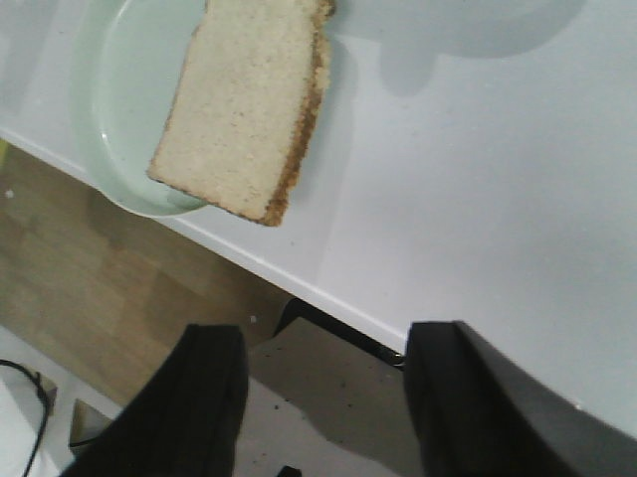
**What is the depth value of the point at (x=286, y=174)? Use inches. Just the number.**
9.5

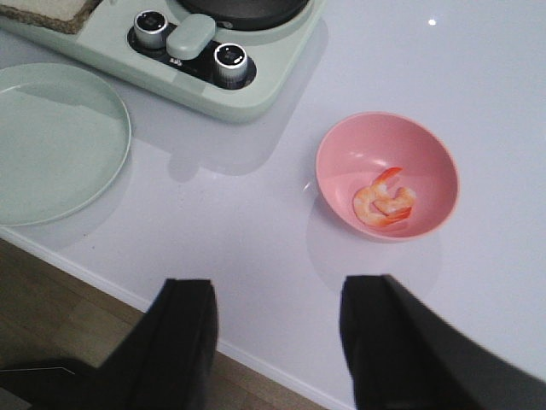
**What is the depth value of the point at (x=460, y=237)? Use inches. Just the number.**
16.8

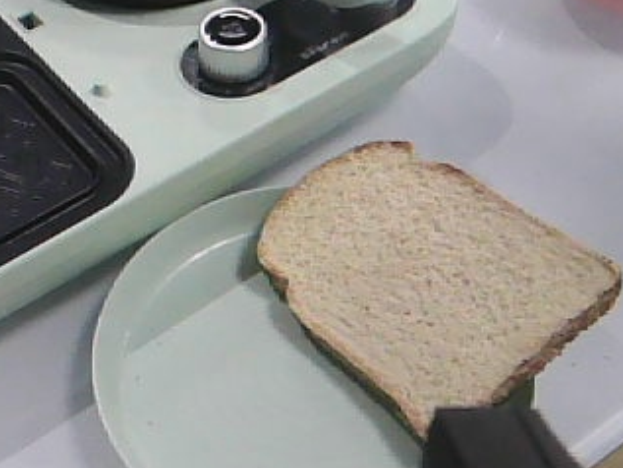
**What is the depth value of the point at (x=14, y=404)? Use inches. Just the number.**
16.1

